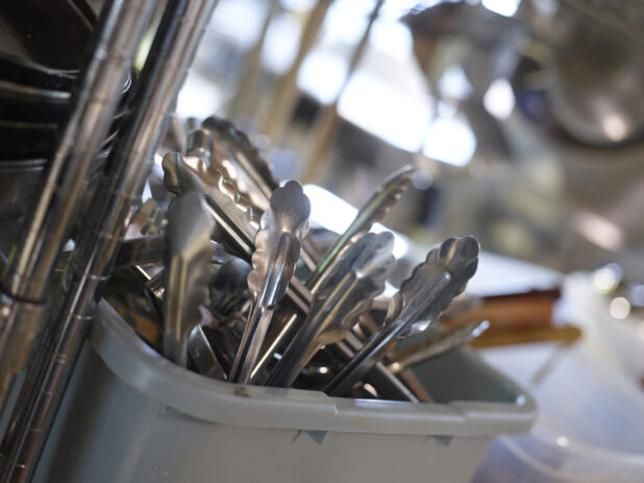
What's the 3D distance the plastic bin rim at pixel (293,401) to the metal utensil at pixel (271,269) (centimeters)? 8.4 cm
